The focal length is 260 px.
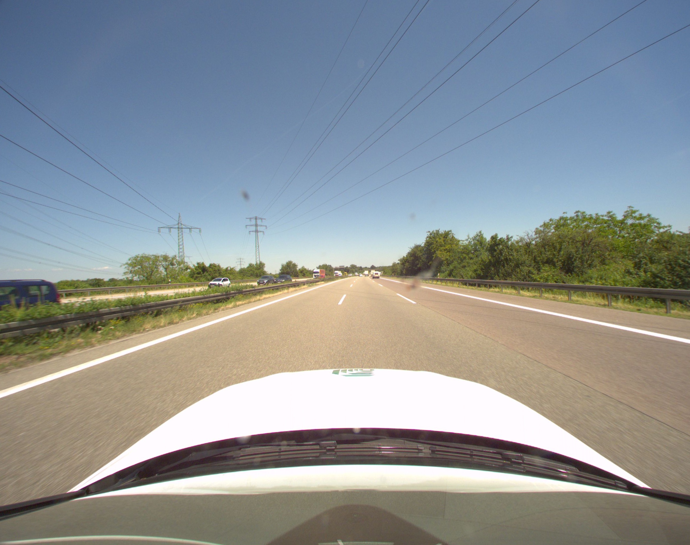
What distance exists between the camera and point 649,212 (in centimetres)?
2695

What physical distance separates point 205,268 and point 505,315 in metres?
53.2

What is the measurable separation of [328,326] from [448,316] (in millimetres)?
4206

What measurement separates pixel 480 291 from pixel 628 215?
27513 millimetres

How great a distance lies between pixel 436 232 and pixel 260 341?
48600 mm

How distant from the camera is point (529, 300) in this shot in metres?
12.7

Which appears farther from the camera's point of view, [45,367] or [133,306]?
[133,306]

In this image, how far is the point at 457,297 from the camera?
1450cm

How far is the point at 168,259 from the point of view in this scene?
2306 inches

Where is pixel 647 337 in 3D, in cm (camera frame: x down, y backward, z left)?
(139, -546, -629)

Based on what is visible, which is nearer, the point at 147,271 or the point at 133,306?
the point at 133,306

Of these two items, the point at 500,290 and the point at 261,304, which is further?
the point at 500,290

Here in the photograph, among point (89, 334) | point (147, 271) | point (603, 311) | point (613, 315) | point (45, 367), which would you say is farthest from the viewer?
point (147, 271)

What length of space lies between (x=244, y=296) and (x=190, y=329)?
359 inches

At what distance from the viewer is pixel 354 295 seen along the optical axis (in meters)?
17.6

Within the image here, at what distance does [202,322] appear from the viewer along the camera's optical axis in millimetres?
8406

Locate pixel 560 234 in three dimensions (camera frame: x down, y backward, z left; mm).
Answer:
(-3388, -24246, -19762)

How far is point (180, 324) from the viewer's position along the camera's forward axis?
27.2ft

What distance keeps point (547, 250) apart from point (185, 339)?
2574 cm

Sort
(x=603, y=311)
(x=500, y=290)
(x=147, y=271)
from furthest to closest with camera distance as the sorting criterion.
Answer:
(x=147, y=271), (x=500, y=290), (x=603, y=311)

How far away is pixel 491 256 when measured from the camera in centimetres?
2846

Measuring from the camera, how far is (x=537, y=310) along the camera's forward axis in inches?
369

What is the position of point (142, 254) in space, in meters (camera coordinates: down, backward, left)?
(-3.55, -56.01, 44.94)
